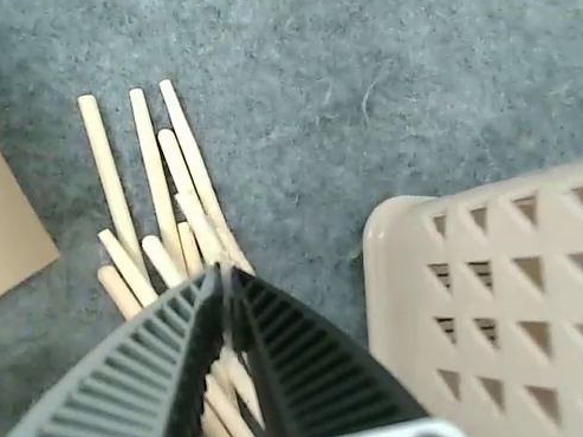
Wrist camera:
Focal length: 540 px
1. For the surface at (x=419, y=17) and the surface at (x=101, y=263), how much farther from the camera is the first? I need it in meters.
0.037 metres
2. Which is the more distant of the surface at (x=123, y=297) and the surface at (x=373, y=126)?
the surface at (x=373, y=126)
